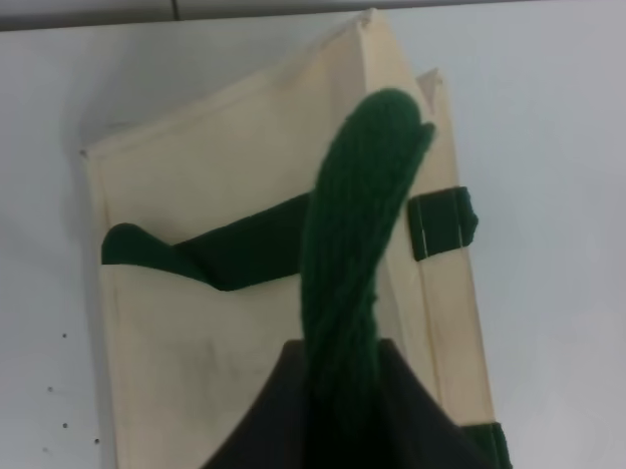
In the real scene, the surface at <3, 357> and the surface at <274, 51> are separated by 28.8 cm, point to point.
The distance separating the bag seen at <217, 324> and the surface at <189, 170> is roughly 11.0 cm.
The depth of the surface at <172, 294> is 42.6 cm.
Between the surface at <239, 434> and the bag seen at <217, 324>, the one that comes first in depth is the surface at <239, 434>.
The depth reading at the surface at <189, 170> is 43.1 cm.
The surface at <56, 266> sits 42.6 cm from the camera.
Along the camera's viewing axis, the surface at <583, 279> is 47.1 cm out.
